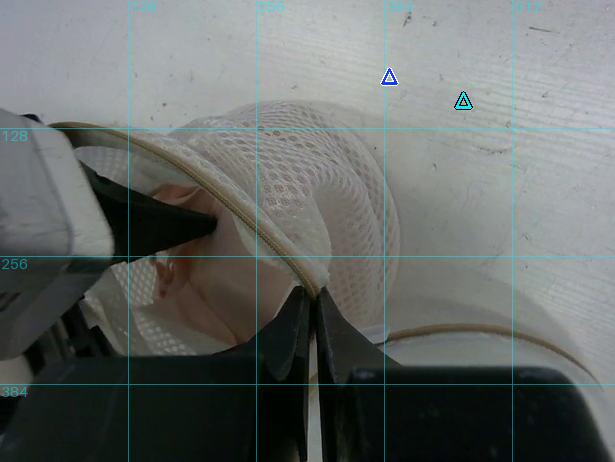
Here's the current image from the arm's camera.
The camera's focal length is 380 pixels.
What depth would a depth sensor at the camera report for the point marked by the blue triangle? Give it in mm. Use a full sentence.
The z-distance from the camera to the point marked by the blue triangle is 203 millimeters.
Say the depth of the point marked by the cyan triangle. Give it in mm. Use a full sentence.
From the lens, the point marked by the cyan triangle is about 192 millimeters away.
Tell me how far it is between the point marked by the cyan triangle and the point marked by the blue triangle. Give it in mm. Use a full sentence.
The 3D distance between the point marked by the cyan triangle and the point marked by the blue triangle comes to 41 millimeters.
